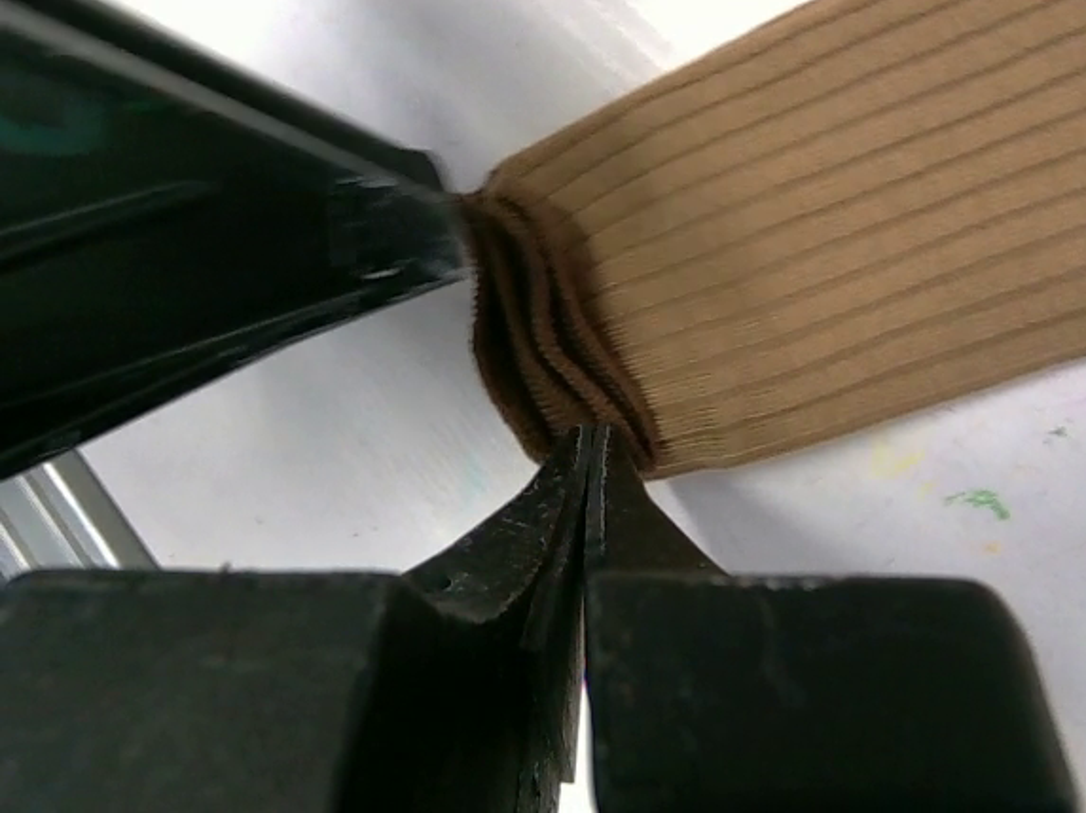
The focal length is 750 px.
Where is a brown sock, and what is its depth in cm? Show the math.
Pixel: (923, 192)
Edge pixels: (808, 5), (923, 406)
Apparent span = sqrt((923 - 808)**2 + (406 - 5)**2) = 417 px
True span ~ 7.7 cm
Distance = focal length * true span / apparent span = 750 * 7.7 / 417 = 13.8 cm
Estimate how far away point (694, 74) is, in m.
0.148
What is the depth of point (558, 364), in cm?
15.7
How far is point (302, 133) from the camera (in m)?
0.106
